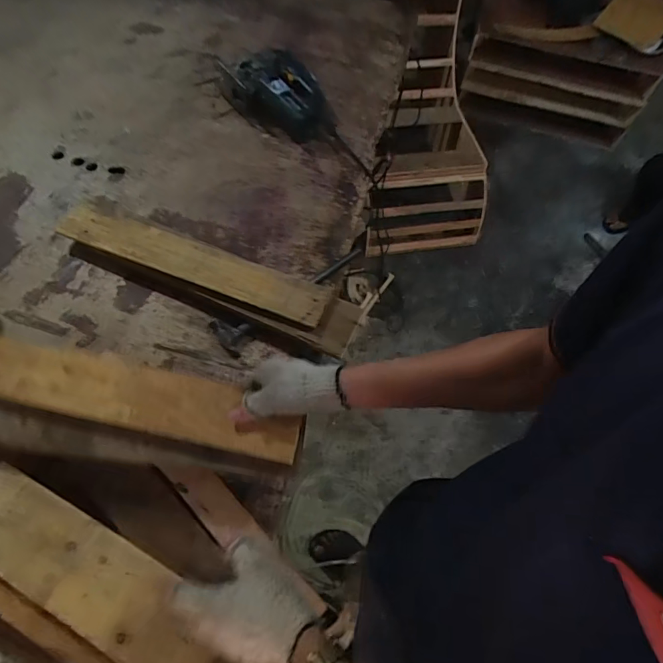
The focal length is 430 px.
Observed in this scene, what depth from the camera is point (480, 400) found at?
0.469 meters

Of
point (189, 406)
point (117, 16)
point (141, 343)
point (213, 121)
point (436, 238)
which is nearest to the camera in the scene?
point (189, 406)

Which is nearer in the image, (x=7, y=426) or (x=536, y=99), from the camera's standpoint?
(x=7, y=426)

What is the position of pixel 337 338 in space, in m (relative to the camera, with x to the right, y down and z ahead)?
(0.009, 0.011, 0.674)

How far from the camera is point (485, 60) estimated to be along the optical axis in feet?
5.396

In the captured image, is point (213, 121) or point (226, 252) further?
point (213, 121)

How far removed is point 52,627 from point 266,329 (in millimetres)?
446

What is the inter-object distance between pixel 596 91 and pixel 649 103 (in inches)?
8.07

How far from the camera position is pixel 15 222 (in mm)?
777

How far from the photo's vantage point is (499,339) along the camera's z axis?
18.25 inches

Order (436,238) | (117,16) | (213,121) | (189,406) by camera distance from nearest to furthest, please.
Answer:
(189,406), (213,121), (117,16), (436,238)

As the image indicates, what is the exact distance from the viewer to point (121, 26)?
3.495 feet

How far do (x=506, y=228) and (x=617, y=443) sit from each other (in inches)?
64.79

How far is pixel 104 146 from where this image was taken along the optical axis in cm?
87.8

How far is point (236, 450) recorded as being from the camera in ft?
1.676

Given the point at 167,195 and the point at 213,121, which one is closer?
the point at 167,195

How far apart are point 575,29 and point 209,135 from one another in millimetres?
1302

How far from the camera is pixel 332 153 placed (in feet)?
2.967

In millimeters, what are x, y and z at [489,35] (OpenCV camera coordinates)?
(568, -1061, 1559)

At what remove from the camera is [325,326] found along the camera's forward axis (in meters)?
0.679

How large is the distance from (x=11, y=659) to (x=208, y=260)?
568 millimetres

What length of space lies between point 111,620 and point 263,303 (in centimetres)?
44.5

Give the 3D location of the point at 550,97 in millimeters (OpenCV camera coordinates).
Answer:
(826, -883, 1640)
